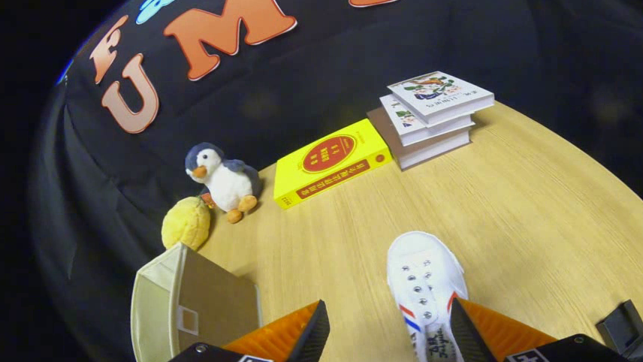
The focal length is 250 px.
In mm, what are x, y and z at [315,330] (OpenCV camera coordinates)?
(-9, 88, 107)

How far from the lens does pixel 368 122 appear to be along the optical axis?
620 mm

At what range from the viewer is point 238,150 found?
85.1 centimetres

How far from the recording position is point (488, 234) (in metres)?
0.263

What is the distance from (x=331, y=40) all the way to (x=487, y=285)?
754 mm

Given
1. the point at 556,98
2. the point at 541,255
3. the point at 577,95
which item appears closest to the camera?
the point at 541,255

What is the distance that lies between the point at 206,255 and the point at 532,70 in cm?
126.7

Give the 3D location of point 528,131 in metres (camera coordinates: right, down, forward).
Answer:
(0.409, -0.135, 0.365)

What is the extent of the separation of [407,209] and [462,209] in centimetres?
9.1

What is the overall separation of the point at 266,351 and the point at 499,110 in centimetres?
66.6

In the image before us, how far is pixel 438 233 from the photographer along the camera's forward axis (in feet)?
1.021

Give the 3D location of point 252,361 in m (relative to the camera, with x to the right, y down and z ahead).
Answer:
(-0.033, 0.074, 0.066)

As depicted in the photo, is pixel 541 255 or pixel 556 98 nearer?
pixel 541 255

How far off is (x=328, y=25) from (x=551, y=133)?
0.652 metres

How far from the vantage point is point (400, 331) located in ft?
0.742

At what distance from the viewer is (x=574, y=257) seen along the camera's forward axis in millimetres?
159

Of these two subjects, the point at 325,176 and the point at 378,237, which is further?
the point at 325,176

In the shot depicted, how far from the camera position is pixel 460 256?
0.263m

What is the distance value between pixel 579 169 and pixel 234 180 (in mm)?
726

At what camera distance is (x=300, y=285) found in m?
0.366

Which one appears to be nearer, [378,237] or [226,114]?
[378,237]

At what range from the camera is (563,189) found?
0.760 ft

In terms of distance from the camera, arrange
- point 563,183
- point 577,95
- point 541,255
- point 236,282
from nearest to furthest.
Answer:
1. point 541,255
2. point 563,183
3. point 236,282
4. point 577,95
